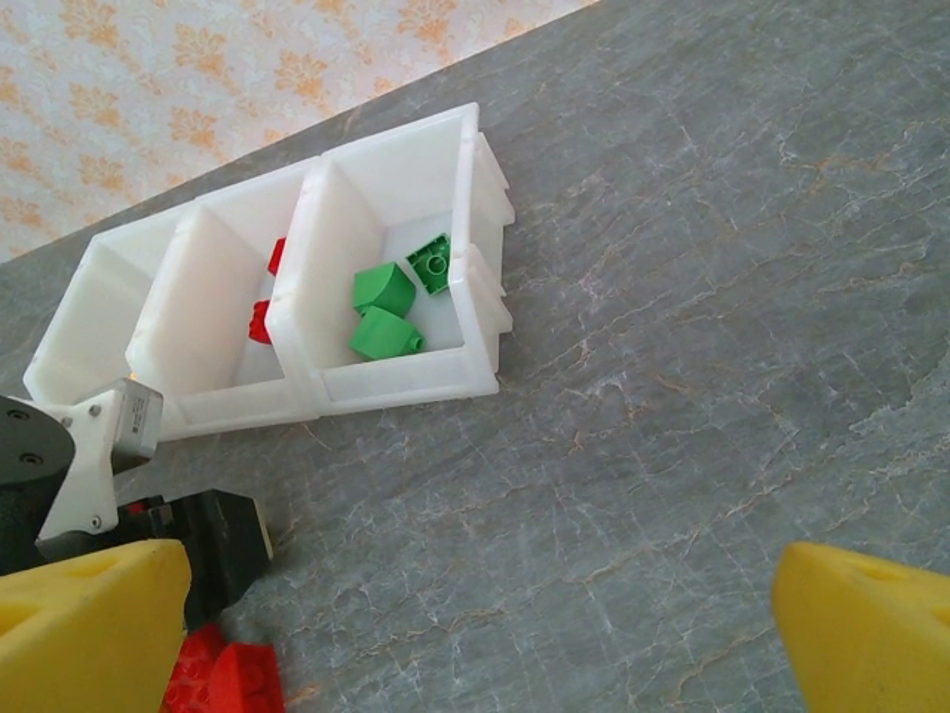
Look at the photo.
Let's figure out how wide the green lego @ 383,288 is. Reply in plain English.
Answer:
For the green lego @ 383,288, the width is 41 mm.
